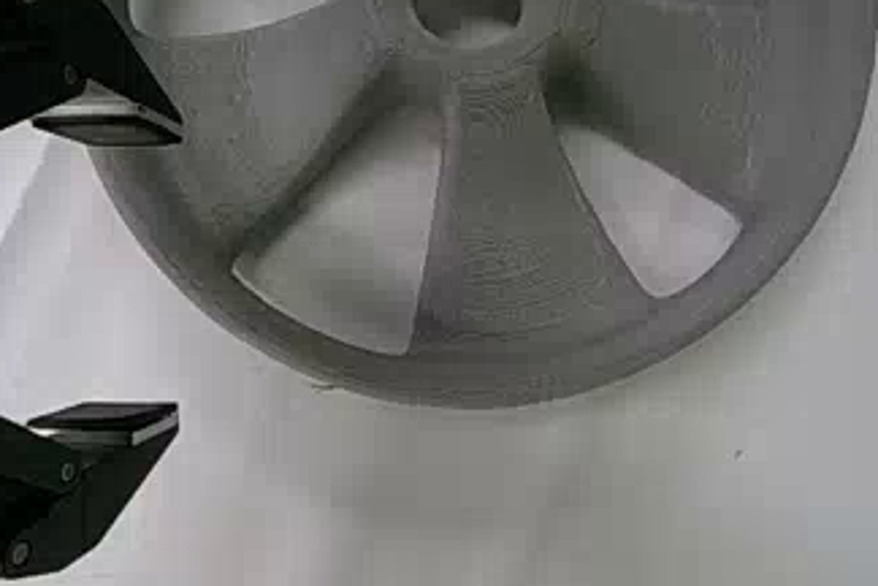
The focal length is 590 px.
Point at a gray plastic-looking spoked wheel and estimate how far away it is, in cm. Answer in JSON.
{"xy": [722, 71], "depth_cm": 22.9}
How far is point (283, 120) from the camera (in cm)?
22.6
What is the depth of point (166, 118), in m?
0.145
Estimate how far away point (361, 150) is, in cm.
24.8
